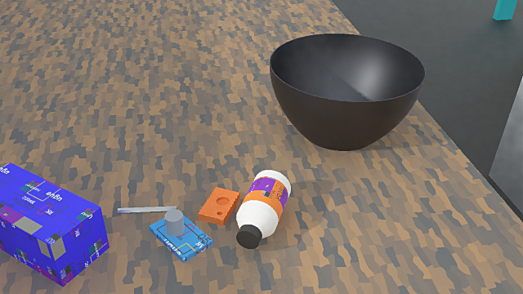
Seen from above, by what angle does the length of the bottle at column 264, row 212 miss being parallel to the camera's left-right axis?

73 degrees

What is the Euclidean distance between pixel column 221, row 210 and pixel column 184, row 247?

0.078 m

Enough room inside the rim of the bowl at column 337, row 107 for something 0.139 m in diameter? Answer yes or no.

yes

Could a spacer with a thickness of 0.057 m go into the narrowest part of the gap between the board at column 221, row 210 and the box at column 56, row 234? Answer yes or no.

yes

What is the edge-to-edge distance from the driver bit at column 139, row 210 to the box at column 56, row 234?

0.051 m

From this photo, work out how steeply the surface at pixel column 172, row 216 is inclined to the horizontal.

1 degree

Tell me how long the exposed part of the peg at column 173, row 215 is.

0.026 m

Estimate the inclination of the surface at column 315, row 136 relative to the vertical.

34 degrees

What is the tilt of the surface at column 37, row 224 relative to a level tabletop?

0 degrees

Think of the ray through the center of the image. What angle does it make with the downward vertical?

55 degrees

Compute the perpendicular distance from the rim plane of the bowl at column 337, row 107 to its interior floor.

0.119 m

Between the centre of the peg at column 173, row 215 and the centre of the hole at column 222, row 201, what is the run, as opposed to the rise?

0.080 m

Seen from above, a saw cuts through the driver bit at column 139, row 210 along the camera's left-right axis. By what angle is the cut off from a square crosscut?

85 degrees

